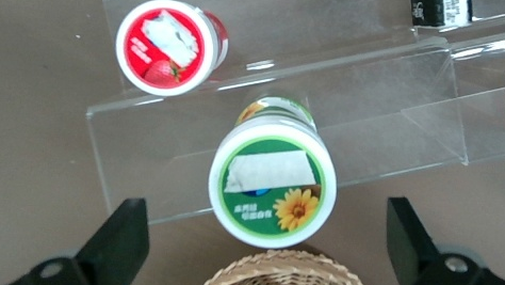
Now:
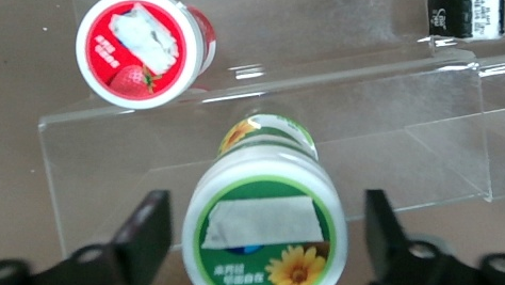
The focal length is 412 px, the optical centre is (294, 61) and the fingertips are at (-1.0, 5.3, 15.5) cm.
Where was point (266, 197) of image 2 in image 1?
[271, 152]
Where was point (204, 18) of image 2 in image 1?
[217, 20]
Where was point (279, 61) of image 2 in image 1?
[283, 54]
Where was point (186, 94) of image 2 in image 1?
[206, 84]
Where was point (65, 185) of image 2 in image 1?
[111, 163]
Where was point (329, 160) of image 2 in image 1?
[327, 134]
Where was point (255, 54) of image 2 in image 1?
[262, 49]
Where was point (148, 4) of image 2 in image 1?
[172, 10]
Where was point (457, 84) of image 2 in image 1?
[432, 66]
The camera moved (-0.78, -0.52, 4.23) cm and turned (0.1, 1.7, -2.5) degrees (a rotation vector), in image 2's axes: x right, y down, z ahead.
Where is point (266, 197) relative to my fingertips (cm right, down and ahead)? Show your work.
Match in image 1: (271, 152)
Lens distortion: small
Corrected for the turn = (271, 152) rotated by (-0.1, -1.7, 2.5) degrees = (255, 152)
Parallax in y = 152 − 197 = -45 px
Pixels from centre = 152 − 61 = 91 px
Depth = (focal length × move down − pixels from centre × move ahead) ÷ parallax = (412 × (-0.52) − 91 × 4.23) ÷ (-45) = (-214.24 − 384.93) ÷ (-45) = -599.17 ÷ (-45) = 13.3 cm
Right of the camera = (x − centre x) × depth ÷ focal length = (266 − 294) × 13.3 ÷ 412 = -0.9 cm
Down from the camera = (y − centre y) × depth ÷ focal length = (197 − 61) × 13.3 ÷ 412 = 4.4 cm
Offset = (right, down, depth) − fingertips = (-0.9, 4.4, 13.3) − (-1.0, 5.3, 15.5) = (0.1, -0.9, -2.2) cm
Between the fingers? maybe
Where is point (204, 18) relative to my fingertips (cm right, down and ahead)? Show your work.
Match in image 1: (217, 20)
Lens distortion: small
Corrected for the turn = (217, 20) rotated by (-0.1, -1.7, 2.5) degrees = (206, 17)
Parallax in x = 206 − 204 = 2 px, too small to triangulate
Depth ≈ 26.4 cm
Right of the camera = (x − centre x) × depth ÷ focal length = (204 − 294) × 26.4 ÷ 412 = -5.8 cm
Down from the camera = (y − centre y) × depth ÷ focal length = (18 − 61) × 26.4 ÷ 412 = -2.8 cm
Offset = (right, down, depth) − fingertips = (-5.8, -2.8, 26.4) − (-1.0, 5.3, 15.5) = (-4.8, -8.1, 10.9) cm
Between the fingers? no
